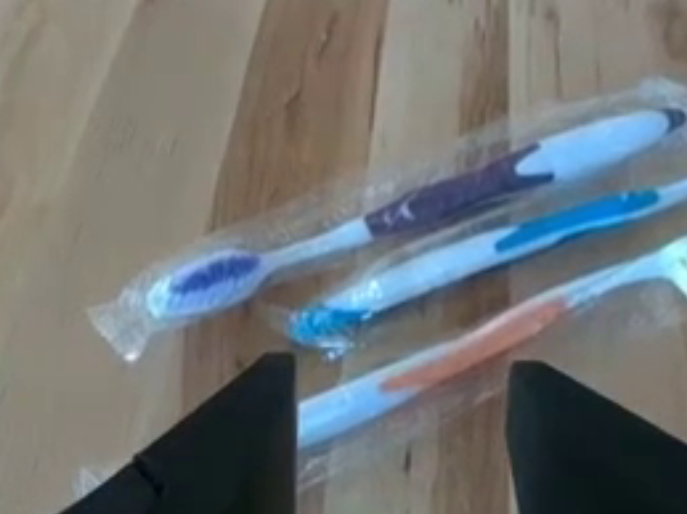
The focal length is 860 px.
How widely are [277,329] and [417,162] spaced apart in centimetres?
7.5

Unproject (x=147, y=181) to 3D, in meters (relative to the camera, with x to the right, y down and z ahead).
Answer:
(-0.058, -0.022, 0.253)

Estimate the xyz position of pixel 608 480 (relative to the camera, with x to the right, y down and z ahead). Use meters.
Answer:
(0.024, 0.020, 0.077)

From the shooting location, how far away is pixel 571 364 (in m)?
0.229

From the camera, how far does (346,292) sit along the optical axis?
230 mm

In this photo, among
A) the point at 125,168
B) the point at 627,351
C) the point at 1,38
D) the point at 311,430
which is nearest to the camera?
the point at 311,430

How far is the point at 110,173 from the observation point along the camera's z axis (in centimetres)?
25.4

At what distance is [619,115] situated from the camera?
281mm

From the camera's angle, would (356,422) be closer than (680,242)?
Yes

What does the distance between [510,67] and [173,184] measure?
0.124 metres

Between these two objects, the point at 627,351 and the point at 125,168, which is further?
the point at 125,168

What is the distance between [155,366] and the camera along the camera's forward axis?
217 millimetres

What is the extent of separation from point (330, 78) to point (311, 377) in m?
0.114

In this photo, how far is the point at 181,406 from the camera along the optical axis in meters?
0.211

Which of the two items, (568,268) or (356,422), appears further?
(568,268)

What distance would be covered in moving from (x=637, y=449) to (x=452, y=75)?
0.227 meters

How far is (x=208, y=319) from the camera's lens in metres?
0.226

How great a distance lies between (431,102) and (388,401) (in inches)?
4.46

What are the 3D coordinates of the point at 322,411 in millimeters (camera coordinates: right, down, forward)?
(-5, 38, 208)

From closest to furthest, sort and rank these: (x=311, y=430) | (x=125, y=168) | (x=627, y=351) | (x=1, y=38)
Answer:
(x=311, y=430) → (x=627, y=351) → (x=125, y=168) → (x=1, y=38)

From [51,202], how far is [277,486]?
181 millimetres

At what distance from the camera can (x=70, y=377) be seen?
0.702ft

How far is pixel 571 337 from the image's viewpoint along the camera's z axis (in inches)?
9.20
